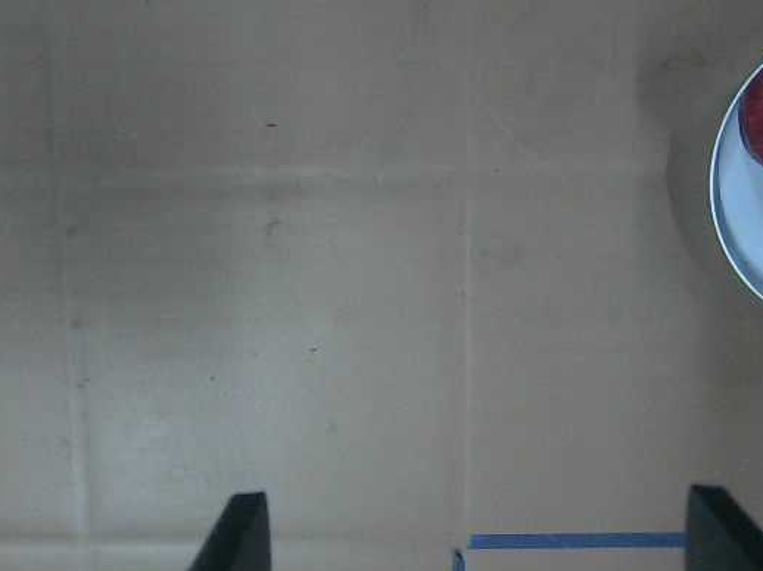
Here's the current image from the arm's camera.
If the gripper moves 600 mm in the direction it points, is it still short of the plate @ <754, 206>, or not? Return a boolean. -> False
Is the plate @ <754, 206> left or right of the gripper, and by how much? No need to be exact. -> Right by 187 mm
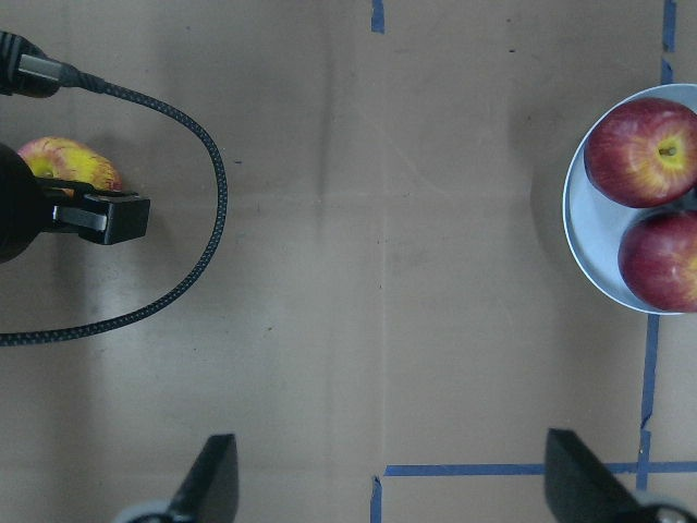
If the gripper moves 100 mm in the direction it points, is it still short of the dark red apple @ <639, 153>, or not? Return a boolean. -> True
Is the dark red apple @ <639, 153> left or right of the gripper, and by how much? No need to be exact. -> Right by 187 mm
